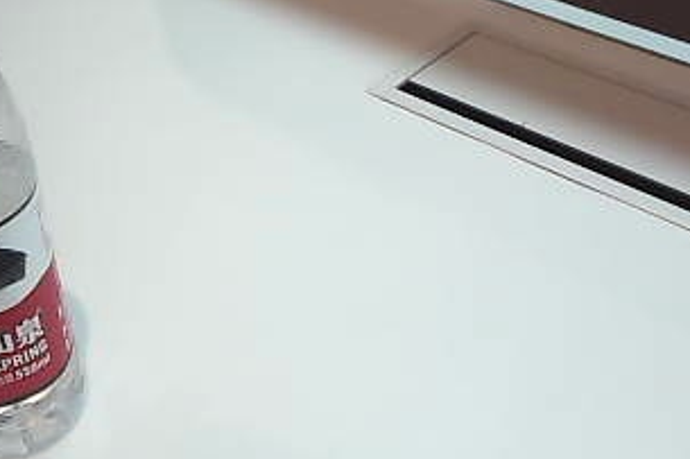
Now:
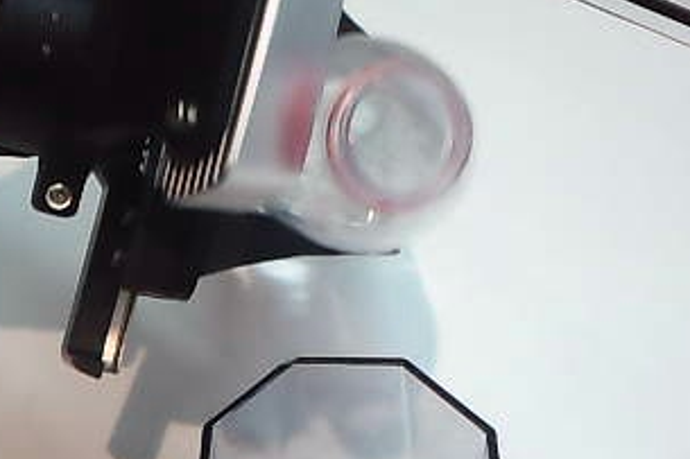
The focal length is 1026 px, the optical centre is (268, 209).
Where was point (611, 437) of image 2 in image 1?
out of view
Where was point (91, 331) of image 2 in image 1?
moved
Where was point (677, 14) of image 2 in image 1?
[643, 185]
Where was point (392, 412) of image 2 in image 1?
out of view
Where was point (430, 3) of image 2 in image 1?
[410, 175]
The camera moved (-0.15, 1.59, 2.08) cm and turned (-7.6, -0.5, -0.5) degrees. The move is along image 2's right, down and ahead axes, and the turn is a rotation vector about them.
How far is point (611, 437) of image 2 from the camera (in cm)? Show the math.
Same point in image 1: out of view, so can't triangulate
Depth ≈ 38.5 cm
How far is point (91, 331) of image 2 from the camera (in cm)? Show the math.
Same point in image 1: it moved, so can't triangulate
Depth ≈ 28.8 cm
